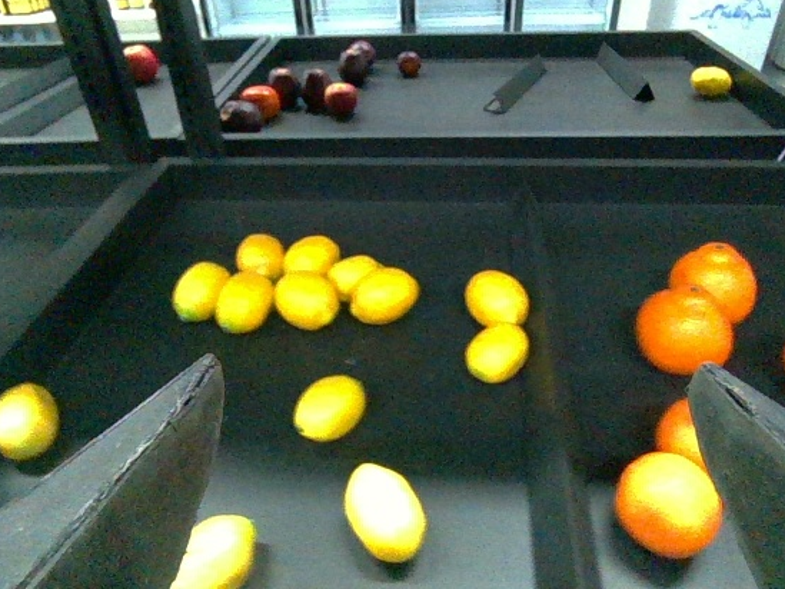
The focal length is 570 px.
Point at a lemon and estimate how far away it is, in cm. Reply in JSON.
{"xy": [331, 406], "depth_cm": 56.2}
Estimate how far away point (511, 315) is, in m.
0.660
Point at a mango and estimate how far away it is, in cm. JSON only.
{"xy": [383, 511], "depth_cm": 45.4}
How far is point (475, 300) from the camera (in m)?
0.693
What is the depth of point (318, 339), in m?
0.702
